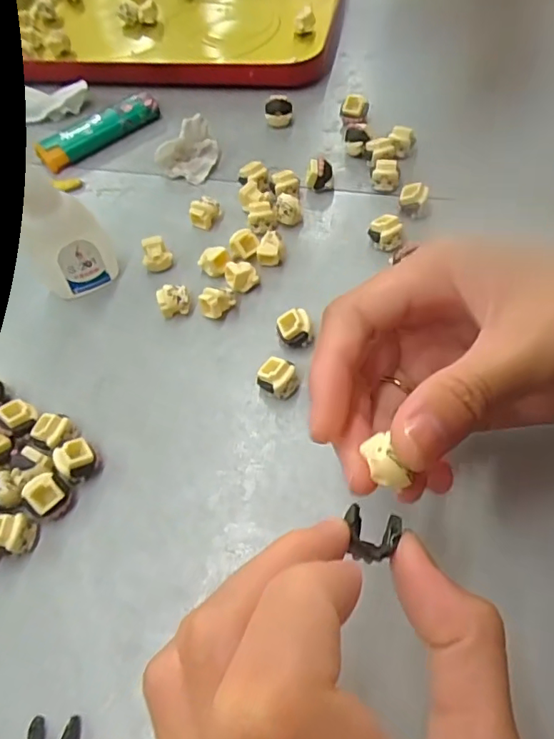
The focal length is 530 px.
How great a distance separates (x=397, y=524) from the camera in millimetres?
142

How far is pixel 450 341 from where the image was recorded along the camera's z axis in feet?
0.621

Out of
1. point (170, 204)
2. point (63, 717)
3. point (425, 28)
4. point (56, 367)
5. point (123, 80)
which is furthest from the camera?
point (425, 28)

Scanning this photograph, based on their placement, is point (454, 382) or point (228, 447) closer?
point (454, 382)

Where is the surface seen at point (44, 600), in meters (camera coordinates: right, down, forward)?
(-0.086, 0.086, 0.197)

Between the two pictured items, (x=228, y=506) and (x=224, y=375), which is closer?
(x=228, y=506)

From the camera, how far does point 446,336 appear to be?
0.188 meters

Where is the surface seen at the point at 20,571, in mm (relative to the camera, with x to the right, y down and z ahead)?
(-98, 77, 203)

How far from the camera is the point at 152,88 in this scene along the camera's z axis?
0.361 m

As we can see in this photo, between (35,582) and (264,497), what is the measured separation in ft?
0.301

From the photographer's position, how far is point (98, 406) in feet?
0.776

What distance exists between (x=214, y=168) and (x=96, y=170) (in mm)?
73

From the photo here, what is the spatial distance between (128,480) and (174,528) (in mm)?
29

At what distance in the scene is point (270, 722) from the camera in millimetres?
71

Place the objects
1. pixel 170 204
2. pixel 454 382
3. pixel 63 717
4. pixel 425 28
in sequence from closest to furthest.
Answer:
pixel 454 382 → pixel 63 717 → pixel 170 204 → pixel 425 28

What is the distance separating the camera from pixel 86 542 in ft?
0.677

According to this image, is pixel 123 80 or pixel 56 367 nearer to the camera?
pixel 56 367

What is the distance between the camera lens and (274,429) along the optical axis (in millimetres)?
225

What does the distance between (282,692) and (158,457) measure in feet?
0.513

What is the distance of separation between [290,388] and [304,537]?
10.8 centimetres

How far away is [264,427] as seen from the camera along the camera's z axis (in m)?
0.226

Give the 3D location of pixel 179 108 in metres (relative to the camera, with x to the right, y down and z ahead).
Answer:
(-0.064, -0.170, 0.349)

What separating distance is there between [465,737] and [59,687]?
0.136m
